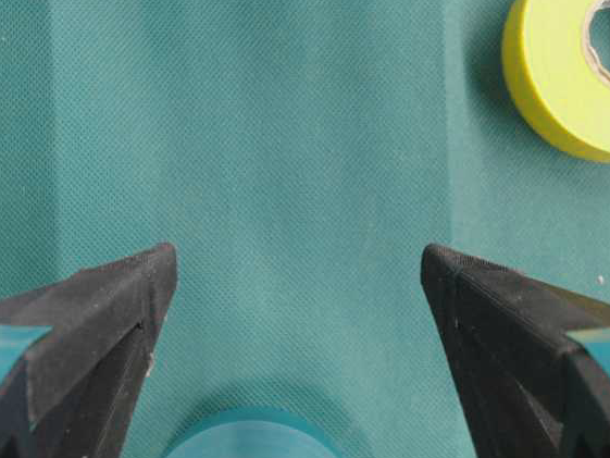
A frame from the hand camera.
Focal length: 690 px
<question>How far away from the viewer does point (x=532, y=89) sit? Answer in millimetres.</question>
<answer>218 millimetres from the camera.</answer>
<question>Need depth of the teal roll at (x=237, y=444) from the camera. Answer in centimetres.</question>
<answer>It's 22.3 centimetres away.</answer>
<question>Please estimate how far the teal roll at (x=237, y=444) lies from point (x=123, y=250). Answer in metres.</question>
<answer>0.073 metres</answer>
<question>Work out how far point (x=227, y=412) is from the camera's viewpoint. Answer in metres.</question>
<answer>Roughly 0.223 metres from the viewpoint.</answer>
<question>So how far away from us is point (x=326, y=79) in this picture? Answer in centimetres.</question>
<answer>Its depth is about 23.0 centimetres.</answer>
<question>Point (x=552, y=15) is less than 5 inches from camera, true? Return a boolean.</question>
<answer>false</answer>
